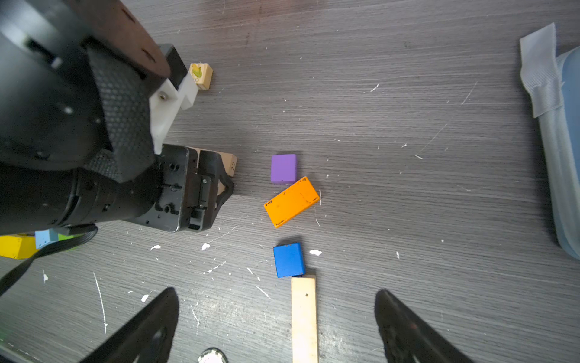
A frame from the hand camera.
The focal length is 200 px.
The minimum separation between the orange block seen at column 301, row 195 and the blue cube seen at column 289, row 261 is 0.7 in.
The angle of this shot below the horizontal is 75°.
